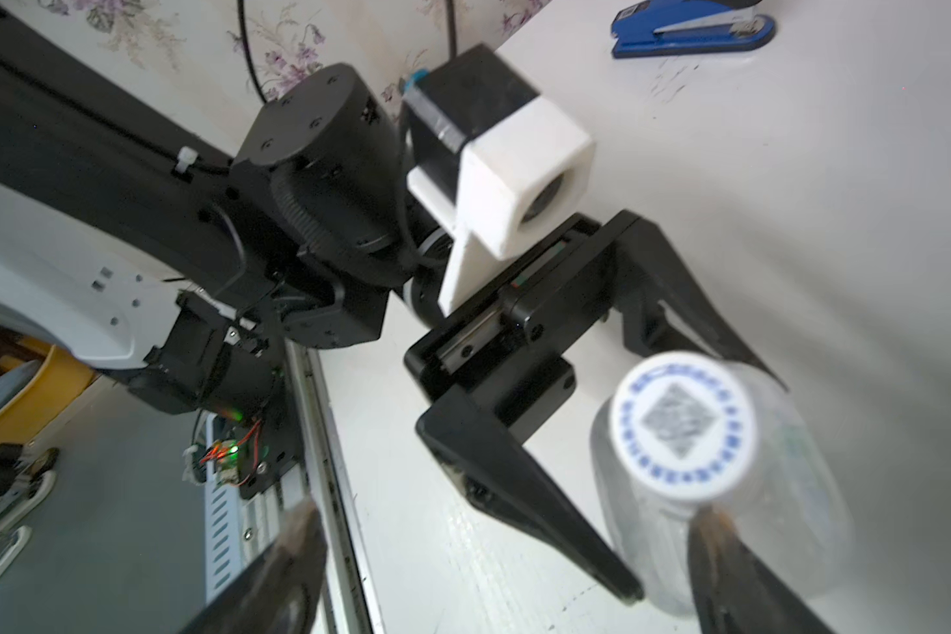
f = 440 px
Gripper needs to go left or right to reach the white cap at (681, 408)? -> right
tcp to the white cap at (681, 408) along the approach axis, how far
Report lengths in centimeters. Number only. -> 0.9
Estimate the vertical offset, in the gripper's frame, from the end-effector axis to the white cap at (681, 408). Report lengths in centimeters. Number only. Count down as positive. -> -2.6
